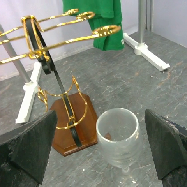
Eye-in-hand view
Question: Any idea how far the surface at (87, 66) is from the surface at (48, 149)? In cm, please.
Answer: around 56.9 cm

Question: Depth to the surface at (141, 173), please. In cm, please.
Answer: around 31.4 cm

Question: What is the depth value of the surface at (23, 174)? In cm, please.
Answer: around 9.1 cm

